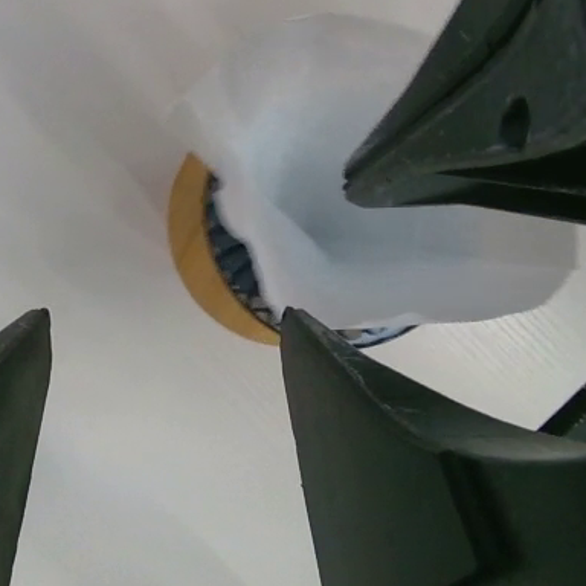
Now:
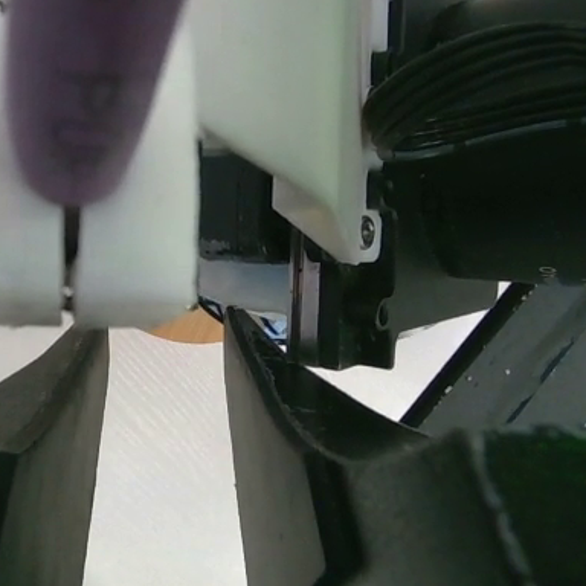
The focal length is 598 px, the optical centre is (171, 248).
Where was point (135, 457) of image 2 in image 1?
[249, 448]
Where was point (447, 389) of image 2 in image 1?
out of view
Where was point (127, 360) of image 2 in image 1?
[242, 359]
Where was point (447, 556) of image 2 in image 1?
on the gripper
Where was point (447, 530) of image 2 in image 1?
on the gripper
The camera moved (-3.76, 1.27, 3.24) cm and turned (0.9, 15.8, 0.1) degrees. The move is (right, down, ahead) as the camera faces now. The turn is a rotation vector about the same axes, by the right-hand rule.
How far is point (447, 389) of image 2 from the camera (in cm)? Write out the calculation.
Same point in image 1: out of view, so can't triangulate
Estimated depth ≈ 45.9 cm
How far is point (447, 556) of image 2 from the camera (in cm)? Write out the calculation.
Same point in image 1: it moves with the camera, so can't triangulate
Estimated depth ≈ 3.9 cm
